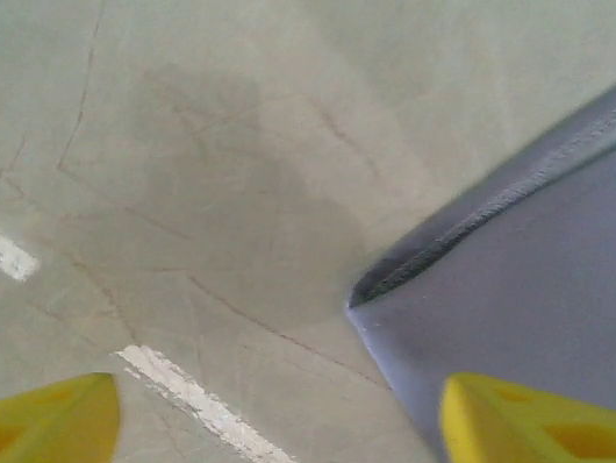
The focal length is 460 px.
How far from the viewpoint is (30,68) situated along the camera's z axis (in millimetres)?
96

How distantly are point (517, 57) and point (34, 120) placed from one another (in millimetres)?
121

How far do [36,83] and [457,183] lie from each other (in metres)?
0.107

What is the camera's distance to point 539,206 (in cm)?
13.4

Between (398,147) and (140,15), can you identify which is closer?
(140,15)

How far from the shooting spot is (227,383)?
124 mm

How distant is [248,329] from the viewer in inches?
4.80

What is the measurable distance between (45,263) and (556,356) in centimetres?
15.0

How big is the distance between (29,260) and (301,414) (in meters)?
0.084

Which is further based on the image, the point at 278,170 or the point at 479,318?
the point at 479,318

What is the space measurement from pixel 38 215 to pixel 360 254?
3.19 inches

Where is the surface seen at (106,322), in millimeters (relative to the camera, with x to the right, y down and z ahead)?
(-51, 23, 113)

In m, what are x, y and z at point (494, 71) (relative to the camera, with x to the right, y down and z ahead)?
(0.049, -0.042, 0.122)

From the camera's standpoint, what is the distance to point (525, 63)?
0.123 meters

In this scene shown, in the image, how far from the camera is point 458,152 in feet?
0.408

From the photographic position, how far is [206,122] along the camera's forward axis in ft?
0.353

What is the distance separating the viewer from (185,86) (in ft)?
0.343

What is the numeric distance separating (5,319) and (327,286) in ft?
0.268

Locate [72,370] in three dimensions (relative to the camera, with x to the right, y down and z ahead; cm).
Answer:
(-6.1, 3.6, 11.3)

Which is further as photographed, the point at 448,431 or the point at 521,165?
the point at 521,165

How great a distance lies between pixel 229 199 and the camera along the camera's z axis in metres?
0.113
